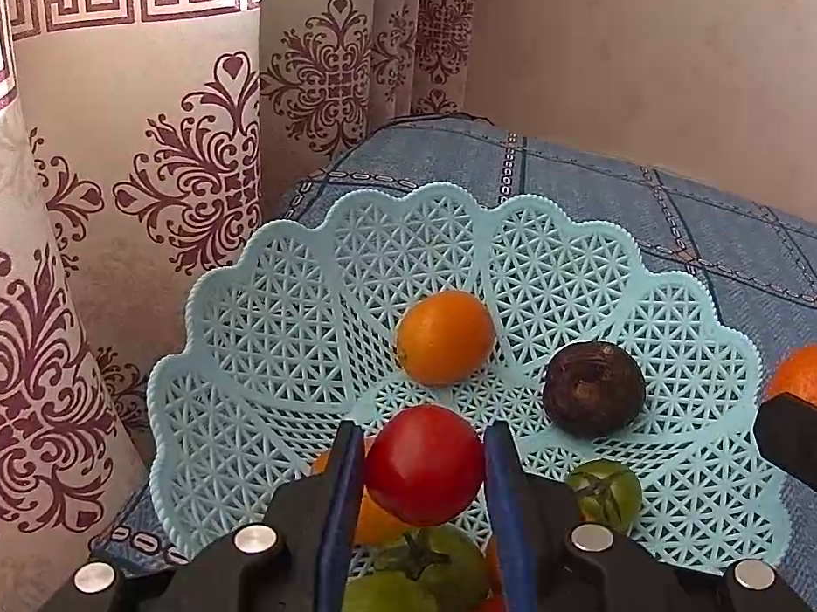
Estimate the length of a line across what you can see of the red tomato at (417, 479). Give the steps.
Real span ~ 2.7 cm
Edges: (396, 515), (456, 414)
Apparent span = sqrt((456 - 396)**2 + (515 - 414)**2) = 117 px
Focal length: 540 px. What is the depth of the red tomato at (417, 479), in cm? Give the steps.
Distance from the camera = focal length * real span / apparent span = 540 * 2.7 / 117 = 12.5 cm
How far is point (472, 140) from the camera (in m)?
0.426
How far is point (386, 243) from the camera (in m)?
0.238
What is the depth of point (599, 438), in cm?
21.2
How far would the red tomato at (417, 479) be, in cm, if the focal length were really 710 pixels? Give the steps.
Distance from the camera = focal length * real span / apparent span = 710 * 2.7 / 117 = 16.4 cm
